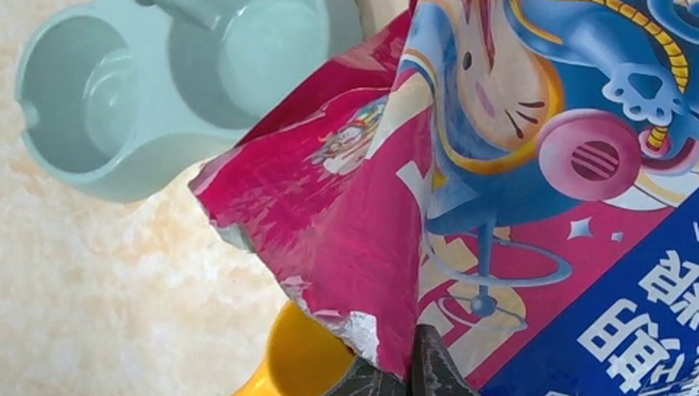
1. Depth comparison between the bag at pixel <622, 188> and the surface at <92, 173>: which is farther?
surface at <92, 173>
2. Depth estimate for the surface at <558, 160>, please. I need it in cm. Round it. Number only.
17
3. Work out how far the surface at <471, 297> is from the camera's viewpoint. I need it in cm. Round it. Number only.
16
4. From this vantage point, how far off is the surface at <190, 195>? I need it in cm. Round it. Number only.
54
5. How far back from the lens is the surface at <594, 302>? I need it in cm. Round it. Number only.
16
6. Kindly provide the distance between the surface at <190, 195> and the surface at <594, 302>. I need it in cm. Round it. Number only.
42
